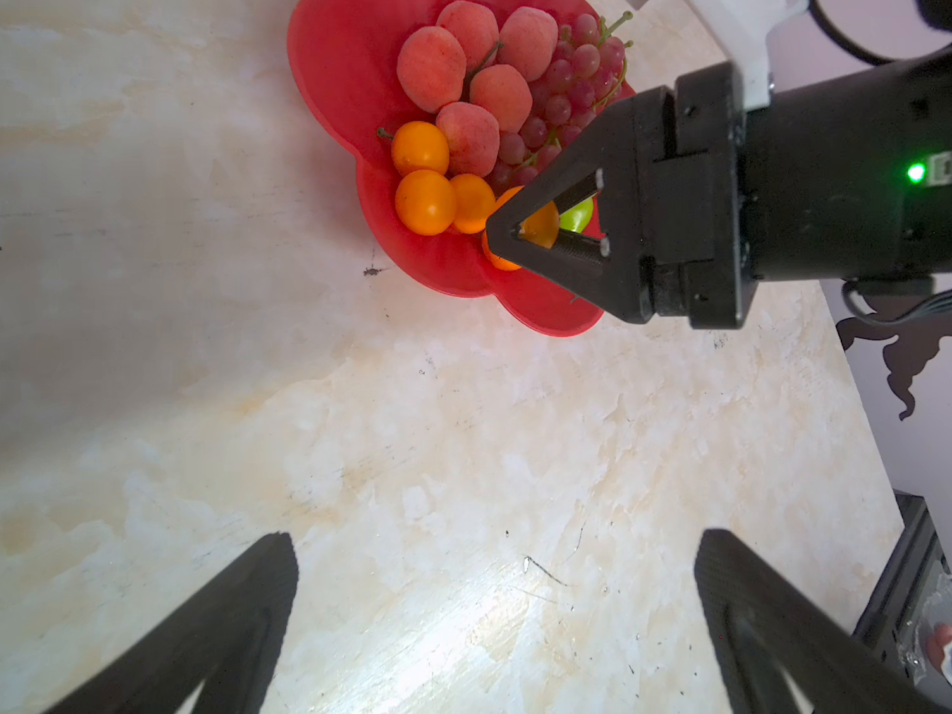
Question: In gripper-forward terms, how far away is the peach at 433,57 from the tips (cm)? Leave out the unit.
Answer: 21.5

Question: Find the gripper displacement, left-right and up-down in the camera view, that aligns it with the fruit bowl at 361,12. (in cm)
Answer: left: 6.8; up: 12.2

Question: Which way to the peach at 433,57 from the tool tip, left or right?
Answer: left

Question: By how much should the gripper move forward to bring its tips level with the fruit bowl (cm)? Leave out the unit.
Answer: 21.3

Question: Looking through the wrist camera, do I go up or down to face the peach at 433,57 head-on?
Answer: up

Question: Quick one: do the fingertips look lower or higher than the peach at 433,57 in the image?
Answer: lower

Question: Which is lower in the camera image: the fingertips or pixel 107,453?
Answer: the fingertips

